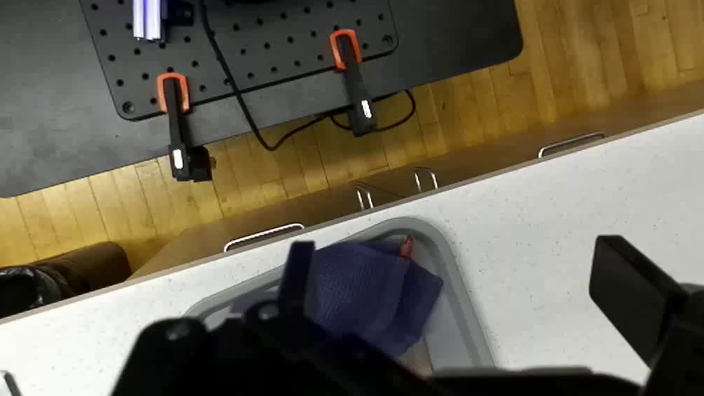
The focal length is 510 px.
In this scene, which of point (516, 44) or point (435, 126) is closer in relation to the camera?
point (516, 44)

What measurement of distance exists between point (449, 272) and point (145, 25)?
396mm

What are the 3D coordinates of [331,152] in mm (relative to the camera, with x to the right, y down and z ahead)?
(-56, -125, 1389)

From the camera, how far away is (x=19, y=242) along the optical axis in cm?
129.2

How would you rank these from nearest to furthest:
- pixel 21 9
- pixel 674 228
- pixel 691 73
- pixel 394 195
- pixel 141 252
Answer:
1. pixel 21 9
2. pixel 674 228
3. pixel 394 195
4. pixel 141 252
5. pixel 691 73

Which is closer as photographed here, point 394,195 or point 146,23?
point 146,23

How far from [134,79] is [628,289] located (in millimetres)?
506

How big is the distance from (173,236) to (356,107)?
0.962 meters

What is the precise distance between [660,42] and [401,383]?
5.683ft

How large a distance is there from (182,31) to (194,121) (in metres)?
0.090

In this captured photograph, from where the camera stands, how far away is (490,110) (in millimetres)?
1426

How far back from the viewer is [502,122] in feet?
4.704

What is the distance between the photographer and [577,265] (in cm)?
58.5

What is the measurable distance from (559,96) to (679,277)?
950 millimetres

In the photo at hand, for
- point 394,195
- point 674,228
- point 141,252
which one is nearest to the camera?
point 674,228

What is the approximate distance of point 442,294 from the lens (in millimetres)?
559

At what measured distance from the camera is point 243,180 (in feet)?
4.484

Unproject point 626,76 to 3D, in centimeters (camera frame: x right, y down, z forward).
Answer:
(79.6, -35.1, 148.0)

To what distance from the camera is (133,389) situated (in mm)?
90

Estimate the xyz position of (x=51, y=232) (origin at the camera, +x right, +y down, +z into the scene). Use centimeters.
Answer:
(-75.7, 8.6, 130.2)

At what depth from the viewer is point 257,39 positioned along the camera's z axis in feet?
1.746

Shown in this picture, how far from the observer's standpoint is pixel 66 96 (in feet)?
1.701

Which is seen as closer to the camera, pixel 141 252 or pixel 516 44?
pixel 516 44
